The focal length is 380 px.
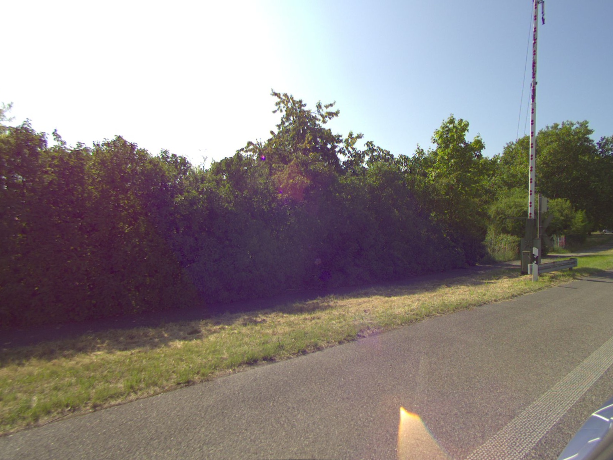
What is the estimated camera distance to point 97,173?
8.54m

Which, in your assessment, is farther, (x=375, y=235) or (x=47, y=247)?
(x=375, y=235)

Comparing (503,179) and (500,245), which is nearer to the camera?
(500,245)

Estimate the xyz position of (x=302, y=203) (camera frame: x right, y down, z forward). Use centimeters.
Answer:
(-14, -89, 1326)

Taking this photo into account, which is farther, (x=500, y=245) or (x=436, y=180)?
(x=500, y=245)

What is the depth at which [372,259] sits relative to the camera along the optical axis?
43.9 feet

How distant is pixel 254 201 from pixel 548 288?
8.26 metres

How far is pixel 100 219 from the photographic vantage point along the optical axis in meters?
7.74

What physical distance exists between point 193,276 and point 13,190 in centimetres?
418

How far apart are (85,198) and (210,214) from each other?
2.99 metres

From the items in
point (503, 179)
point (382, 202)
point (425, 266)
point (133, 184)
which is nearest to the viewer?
point (133, 184)

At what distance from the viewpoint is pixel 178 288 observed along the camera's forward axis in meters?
8.95

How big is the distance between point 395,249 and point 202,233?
8238 millimetres

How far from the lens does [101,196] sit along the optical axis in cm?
805

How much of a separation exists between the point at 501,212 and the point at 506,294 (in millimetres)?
24230

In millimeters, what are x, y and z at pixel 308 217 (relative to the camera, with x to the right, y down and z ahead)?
(82, -380, 12365)

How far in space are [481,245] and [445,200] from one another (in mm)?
6403

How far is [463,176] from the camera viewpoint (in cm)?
1843

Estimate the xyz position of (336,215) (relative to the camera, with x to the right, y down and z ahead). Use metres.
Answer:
(1.08, -0.49, 13.62)

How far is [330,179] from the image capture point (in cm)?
1284

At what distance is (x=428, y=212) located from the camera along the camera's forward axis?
17723mm

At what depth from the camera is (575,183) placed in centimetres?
5159

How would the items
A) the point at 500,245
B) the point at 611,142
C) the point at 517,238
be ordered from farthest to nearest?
the point at 611,142, the point at 517,238, the point at 500,245
